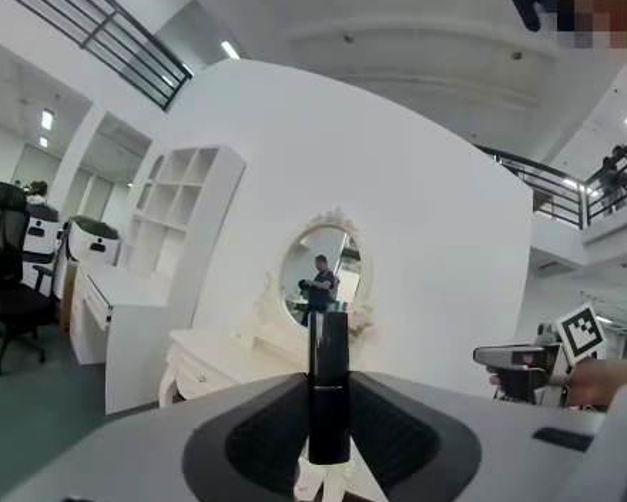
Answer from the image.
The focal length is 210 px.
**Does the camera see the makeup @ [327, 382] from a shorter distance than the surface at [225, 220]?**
Yep

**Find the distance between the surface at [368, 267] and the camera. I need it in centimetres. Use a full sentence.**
Seen from the camera, the surface at [368, 267] lies at a depth of 105.1 cm.

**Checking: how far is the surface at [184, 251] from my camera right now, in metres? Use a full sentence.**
The surface at [184, 251] is at a depth of 1.281 m.

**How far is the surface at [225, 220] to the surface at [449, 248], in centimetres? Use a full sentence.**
Between the surface at [225, 220] and the surface at [449, 248], the distance is 143.3 cm.

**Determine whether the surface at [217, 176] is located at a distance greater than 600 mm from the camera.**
Yep

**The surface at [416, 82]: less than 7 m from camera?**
Yep

